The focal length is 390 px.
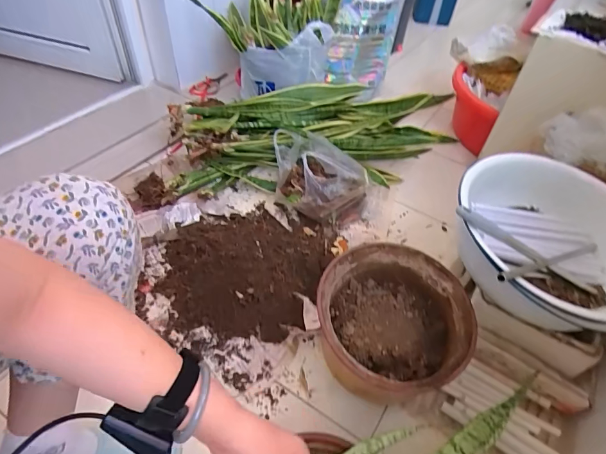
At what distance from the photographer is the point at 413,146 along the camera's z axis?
112.2 cm

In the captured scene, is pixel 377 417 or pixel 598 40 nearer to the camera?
pixel 377 417

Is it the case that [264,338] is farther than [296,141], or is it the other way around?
[296,141]

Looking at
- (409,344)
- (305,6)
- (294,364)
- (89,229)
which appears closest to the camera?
(89,229)

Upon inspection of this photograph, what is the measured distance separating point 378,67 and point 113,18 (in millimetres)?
866

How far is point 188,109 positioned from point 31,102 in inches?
33.49

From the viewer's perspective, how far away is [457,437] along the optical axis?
57.0 cm

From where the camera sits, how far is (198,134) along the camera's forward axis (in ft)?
3.678

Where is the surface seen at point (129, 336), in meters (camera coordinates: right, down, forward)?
(-0.154, 0.098, 0.352)

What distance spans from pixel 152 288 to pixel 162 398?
1.729ft

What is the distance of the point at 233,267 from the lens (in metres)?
0.822

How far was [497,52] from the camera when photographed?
128.6cm

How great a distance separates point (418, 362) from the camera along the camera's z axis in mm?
625

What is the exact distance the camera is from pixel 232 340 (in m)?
0.774

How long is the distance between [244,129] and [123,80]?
1.773 feet

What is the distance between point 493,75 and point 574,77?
41.0 centimetres

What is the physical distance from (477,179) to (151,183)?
759 mm

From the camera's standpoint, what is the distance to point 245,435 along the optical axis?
37.9 cm

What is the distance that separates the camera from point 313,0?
1.239m

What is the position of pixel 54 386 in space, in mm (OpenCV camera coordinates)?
(-325, 210, 521)

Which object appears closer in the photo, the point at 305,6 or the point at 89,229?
the point at 89,229

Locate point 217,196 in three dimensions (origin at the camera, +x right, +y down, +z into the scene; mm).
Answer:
(-225, -81, 1039)

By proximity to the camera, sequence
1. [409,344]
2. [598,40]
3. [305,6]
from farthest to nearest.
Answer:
[305,6], [598,40], [409,344]
